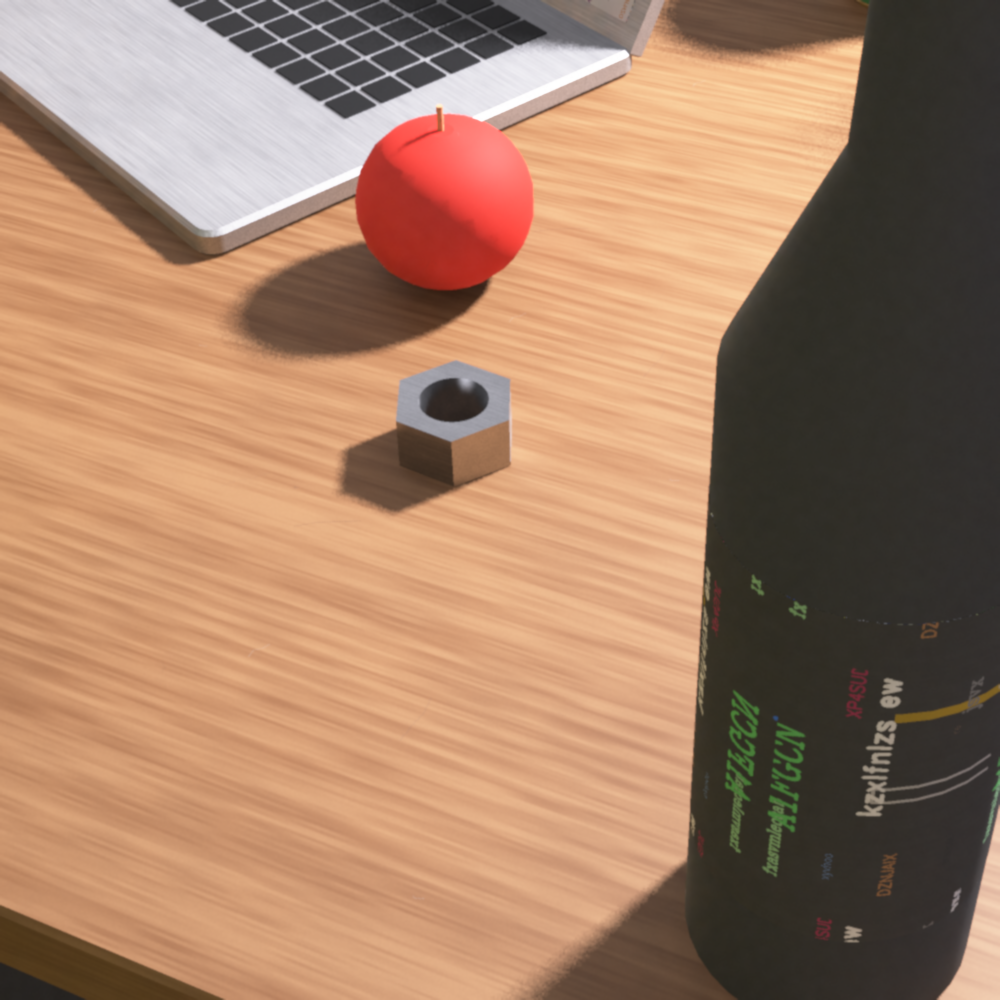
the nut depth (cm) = 64
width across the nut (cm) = 4
